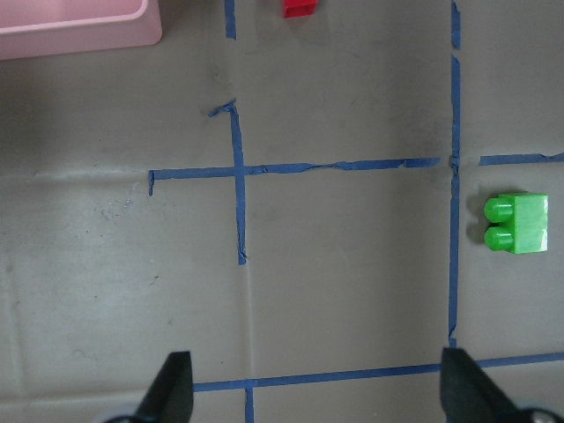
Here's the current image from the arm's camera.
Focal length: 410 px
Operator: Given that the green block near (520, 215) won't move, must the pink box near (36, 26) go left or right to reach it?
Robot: right
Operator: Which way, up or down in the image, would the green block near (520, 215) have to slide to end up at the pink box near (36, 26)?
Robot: up
